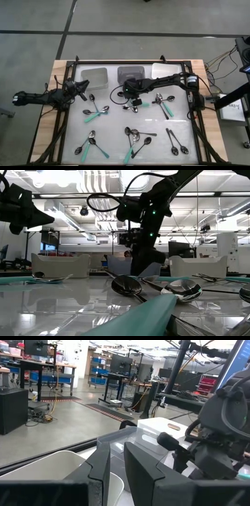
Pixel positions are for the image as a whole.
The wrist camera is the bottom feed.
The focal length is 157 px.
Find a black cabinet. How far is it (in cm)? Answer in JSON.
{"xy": [5, 409], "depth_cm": 201.4}
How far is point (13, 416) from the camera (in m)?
2.21
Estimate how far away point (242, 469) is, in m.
0.54
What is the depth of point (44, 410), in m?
3.17
